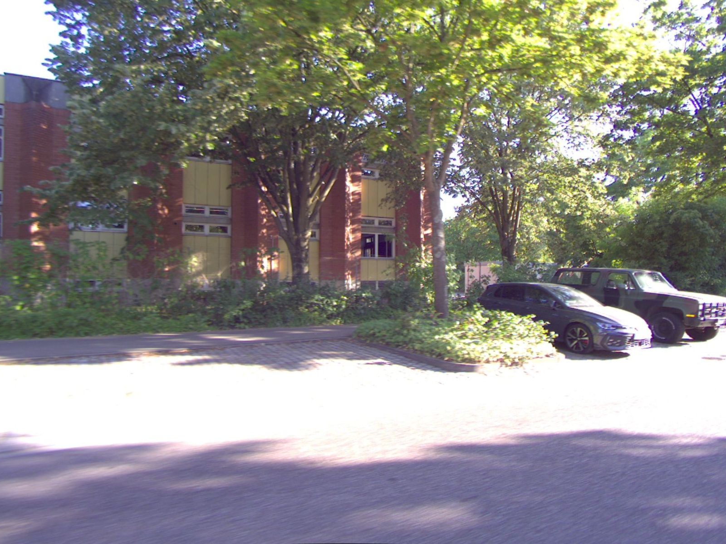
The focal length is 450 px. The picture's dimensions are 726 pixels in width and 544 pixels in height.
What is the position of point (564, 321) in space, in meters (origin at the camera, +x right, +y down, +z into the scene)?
(4.62, 1.10, 10.42)

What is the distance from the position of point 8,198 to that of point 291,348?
17.4m

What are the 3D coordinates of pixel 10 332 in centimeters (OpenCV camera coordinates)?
(-775, 127, 955)

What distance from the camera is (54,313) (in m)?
10.2

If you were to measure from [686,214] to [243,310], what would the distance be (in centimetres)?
2403

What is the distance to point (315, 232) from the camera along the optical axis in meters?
24.9

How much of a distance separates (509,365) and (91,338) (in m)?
8.38

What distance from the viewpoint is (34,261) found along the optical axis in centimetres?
1123

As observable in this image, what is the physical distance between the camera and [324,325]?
1227 centimetres

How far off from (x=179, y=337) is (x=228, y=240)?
1361cm

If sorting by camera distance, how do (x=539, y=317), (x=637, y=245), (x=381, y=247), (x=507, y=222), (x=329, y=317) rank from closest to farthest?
(x=539, y=317) < (x=329, y=317) < (x=507, y=222) < (x=637, y=245) < (x=381, y=247)

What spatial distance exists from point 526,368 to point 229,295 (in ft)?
27.5

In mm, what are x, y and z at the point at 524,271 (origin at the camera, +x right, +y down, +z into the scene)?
(6803, -30, 19114)

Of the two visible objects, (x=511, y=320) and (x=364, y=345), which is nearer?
(x=511, y=320)

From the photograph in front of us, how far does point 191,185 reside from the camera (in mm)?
22109

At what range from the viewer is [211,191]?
73.7ft

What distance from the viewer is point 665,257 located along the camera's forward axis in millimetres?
24897

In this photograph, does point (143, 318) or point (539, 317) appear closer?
point (539, 317)

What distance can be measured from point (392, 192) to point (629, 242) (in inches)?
573

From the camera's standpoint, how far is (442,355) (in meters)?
8.27

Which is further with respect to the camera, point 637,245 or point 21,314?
point 637,245

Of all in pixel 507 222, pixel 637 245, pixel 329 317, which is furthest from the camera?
pixel 637 245

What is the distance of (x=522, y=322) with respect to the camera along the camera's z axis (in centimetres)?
974
